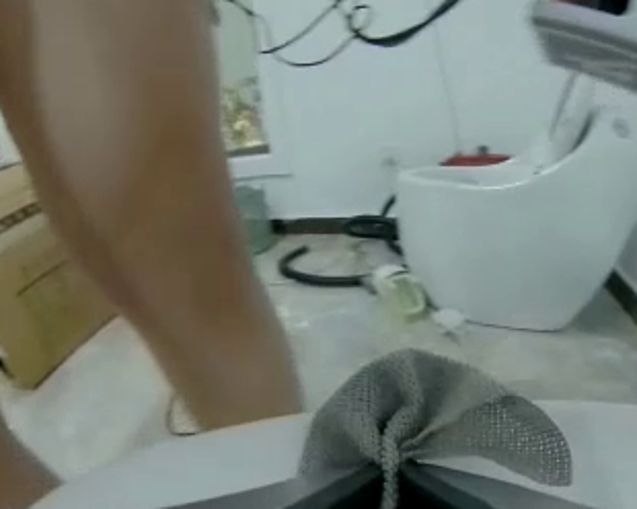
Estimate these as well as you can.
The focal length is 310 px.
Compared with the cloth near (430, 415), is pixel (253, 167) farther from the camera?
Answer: yes
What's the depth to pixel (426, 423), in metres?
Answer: Roughly 0.099 metres from the viewpoint.
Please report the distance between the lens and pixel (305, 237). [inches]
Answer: The camera is 68.2 inches from pixel (305, 237).
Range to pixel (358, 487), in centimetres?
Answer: Its depth is about 7.6 centimetres.
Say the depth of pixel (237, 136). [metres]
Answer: Roughly 1.837 metres from the viewpoint.
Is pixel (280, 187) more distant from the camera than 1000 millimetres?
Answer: yes
